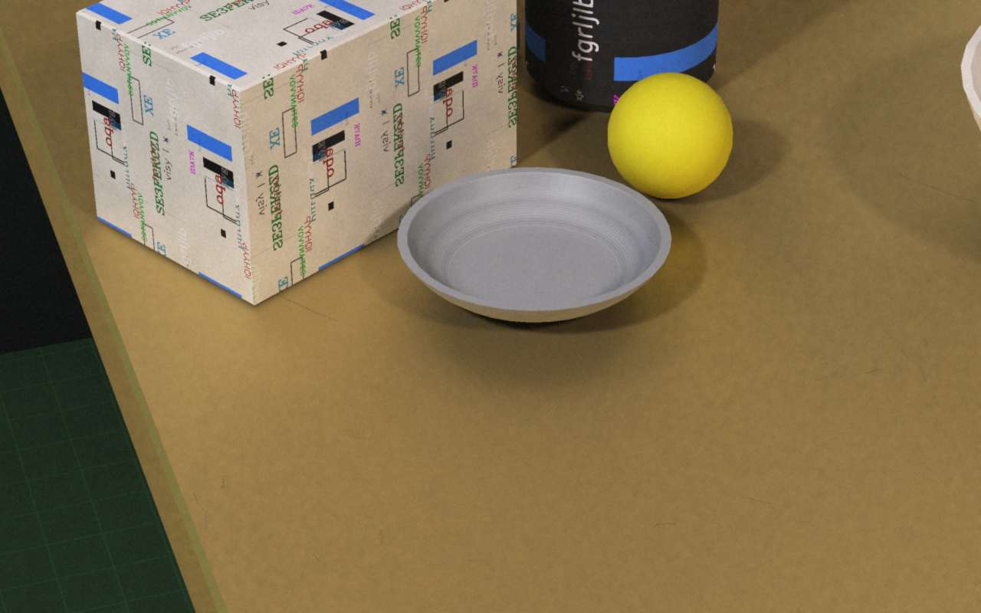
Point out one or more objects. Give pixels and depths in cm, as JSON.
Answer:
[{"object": "ball", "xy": [670, 135], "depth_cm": 79.8}, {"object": "bowl", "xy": [534, 243], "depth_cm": 79.4}]

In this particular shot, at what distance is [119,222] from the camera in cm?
80.6

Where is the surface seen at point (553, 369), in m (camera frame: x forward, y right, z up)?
(0.743, 0.018, -0.018)

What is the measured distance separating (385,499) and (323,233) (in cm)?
11.9

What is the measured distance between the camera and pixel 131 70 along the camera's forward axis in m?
0.766

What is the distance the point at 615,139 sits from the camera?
2.655 feet

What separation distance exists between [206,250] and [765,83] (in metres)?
0.220

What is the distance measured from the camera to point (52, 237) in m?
2.098

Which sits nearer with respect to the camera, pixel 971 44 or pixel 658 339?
pixel 658 339

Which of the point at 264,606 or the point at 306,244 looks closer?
the point at 264,606

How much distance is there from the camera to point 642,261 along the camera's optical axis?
77.4cm

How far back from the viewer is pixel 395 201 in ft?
2.633

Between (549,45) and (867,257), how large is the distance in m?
0.139

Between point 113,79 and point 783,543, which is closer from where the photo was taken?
point 783,543

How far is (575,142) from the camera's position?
85.5 centimetres

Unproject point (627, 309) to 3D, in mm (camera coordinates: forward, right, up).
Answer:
(770, 41, -1)

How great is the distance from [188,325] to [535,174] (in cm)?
12.1

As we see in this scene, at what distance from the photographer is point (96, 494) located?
197.8 centimetres
